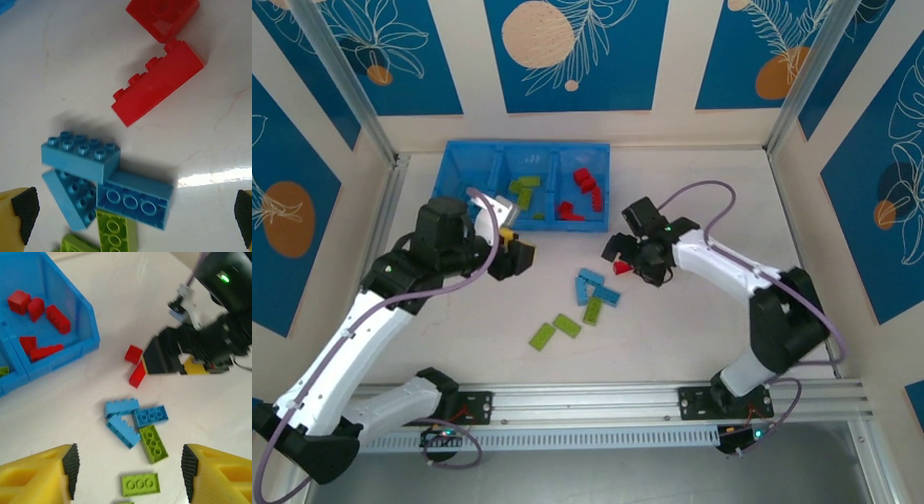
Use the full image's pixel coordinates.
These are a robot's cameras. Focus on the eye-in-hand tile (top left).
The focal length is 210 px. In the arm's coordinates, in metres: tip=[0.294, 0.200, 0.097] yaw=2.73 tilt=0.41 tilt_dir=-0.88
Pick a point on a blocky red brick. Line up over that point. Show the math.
Blocky red brick: pixel (161, 15)
Where the gripper would land: (174, 139)
Gap right in the image ~ -0.007 m
Gap up in the image ~ 0.086 m
Image right, in the arm's axes = (cos(yaw), sin(yaw)) = (cos(2.73), sin(2.73)) = (-0.916, 0.400)
Image up, in the arm's axes = (-sin(yaw), cos(yaw)) = (-0.400, -0.916)
Move = gap right * image right + gap up * image up = -0.007 * (-0.916, 0.400) + 0.086 * (-0.400, -0.916) = (-0.028, -0.082) m
New position = tip + move = (0.294, 0.200) + (-0.028, -0.082) = (0.266, 0.118) m
Distance to move = sqrt((-0.028)**2 + (-0.082)**2) = 0.087 m
Already lined up (within 0.02 m)? 0.087 >= 0.02, so no
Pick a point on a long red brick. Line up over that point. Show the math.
Long red brick: pixel (157, 89)
Where the gripper would land: (174, 139)
Gap right in the image ~ -0.007 m
Gap up in the image ~ 0.043 m
Image right, in the arm's axes = (cos(yaw), sin(yaw)) = (cos(2.73), sin(2.73)) = (-0.916, 0.400)
Image up, in the arm's axes = (-sin(yaw), cos(yaw)) = (-0.400, -0.916)
Move = gap right * image right + gap up * image up = -0.007 * (-0.916, 0.400) + 0.043 * (-0.400, -0.916) = (-0.011, -0.042) m
New position = tip + move = (0.294, 0.200) + (-0.011, -0.042) = (0.283, 0.158) m
Distance to move = sqrt((-0.011)**2 + (-0.042)**2) = 0.043 m
Already lined up (within 0.02 m)? 0.043 >= 0.02, so no
